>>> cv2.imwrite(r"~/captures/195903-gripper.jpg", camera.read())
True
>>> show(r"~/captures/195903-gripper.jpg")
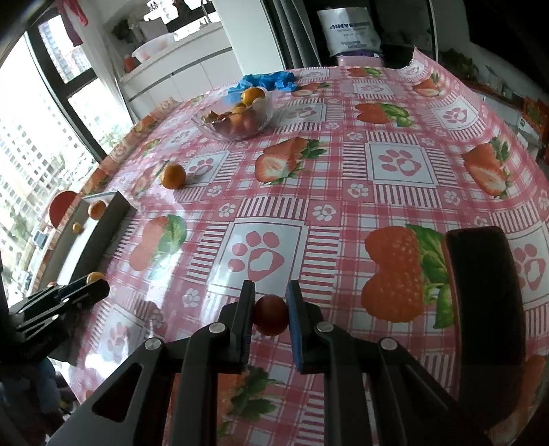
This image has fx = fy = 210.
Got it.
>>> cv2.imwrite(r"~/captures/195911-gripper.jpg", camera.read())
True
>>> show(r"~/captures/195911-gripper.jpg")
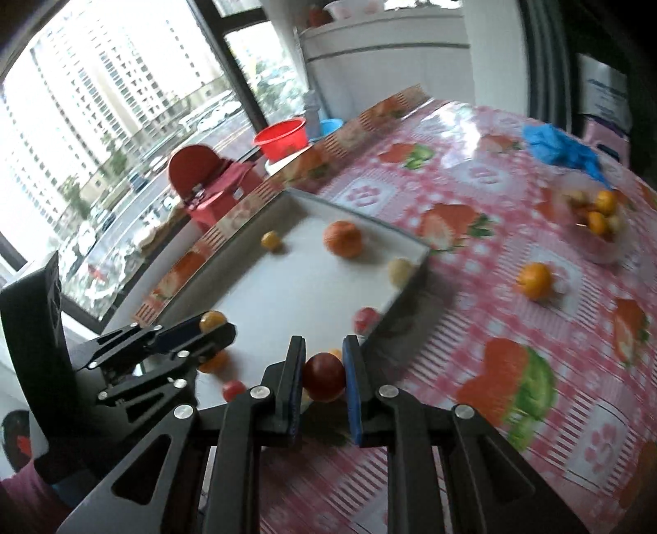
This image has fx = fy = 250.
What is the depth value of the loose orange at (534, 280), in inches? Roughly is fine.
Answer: 6in.
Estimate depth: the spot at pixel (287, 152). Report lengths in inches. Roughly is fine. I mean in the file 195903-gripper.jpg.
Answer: 9in.
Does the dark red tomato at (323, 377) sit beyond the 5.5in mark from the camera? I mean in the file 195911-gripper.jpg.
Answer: Nope.
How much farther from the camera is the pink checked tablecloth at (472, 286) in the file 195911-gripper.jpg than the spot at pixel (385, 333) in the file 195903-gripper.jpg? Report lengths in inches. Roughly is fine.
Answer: 4in.
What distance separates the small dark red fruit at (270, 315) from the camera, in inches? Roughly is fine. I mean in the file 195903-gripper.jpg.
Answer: 4in.
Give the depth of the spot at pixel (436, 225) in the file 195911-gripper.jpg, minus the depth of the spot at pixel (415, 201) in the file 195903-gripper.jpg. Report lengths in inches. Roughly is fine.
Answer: 4in.
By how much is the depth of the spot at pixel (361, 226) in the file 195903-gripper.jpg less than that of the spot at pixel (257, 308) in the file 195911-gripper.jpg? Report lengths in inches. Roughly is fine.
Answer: 4in.
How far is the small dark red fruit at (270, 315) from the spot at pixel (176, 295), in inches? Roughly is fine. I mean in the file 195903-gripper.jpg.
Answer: 4in.
